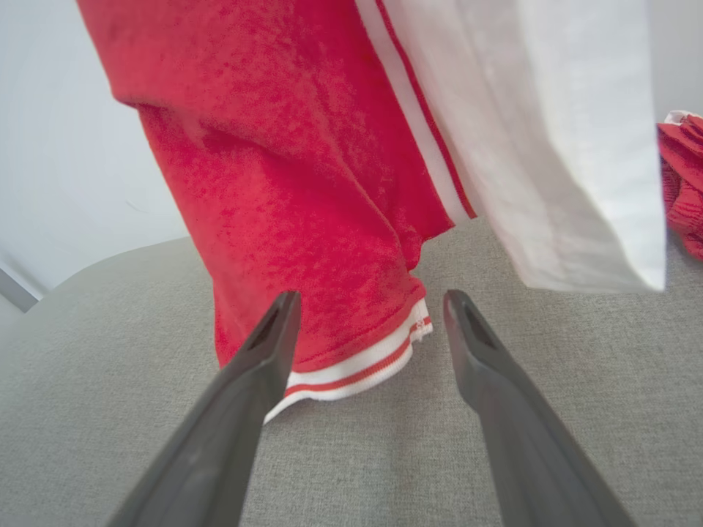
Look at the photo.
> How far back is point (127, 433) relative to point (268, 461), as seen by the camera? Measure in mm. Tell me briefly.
Depth difference is 53 mm.
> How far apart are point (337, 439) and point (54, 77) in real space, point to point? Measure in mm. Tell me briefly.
approx 733 mm
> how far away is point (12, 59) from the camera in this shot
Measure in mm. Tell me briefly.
Point (12, 59) sits about 589 mm away.
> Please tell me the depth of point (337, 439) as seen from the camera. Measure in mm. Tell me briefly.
186 mm or so.
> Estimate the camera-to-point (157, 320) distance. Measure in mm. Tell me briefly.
About 339 mm.
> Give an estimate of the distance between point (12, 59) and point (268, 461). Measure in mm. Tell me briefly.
The distance is about 776 mm.
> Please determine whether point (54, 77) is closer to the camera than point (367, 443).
No.
